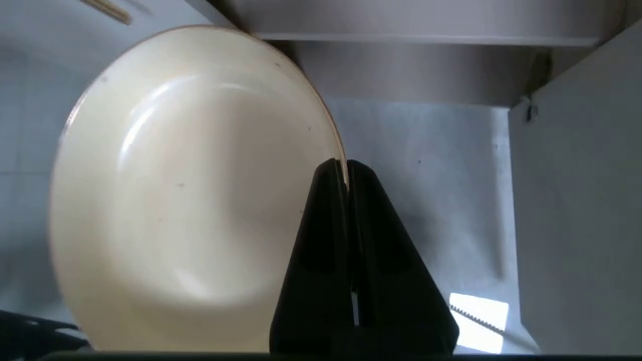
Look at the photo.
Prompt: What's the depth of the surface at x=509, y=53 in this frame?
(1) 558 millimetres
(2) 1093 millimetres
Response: 1

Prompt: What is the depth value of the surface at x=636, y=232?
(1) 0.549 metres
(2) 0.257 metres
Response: 2

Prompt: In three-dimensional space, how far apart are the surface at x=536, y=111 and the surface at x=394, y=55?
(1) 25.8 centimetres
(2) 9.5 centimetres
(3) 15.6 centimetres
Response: 1

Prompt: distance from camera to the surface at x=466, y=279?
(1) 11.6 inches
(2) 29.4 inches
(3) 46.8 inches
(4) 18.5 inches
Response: 2

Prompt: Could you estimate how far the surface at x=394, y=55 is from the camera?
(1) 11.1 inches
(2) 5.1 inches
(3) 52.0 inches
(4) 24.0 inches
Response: 4

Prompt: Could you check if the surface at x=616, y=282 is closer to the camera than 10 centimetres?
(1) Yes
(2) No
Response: 2

